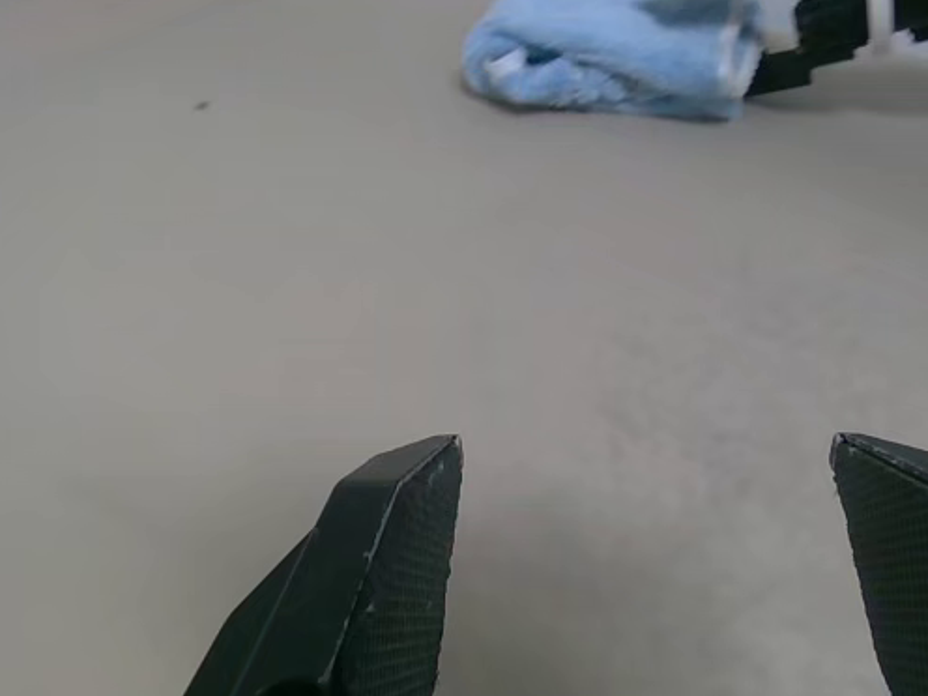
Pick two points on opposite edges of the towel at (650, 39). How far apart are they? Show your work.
Real span ≈ 14.6 cm
Opposite edges: (474, 28), (764, 47)
Span in pixels = √((764 - 474)² + (47 - 28)²) = 291 px
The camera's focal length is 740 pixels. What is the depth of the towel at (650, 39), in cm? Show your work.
Distance = focal length × real span / span in pixels = 740 × 14.6 / 291 = 37.1 cm
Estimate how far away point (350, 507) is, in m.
0.074
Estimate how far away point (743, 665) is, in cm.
16.6
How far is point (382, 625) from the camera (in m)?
0.069
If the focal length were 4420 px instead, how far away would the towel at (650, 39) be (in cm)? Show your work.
Distance = focal length × real span / span in pixels = 4420 × 14.6 / 291 = 221.8 cm
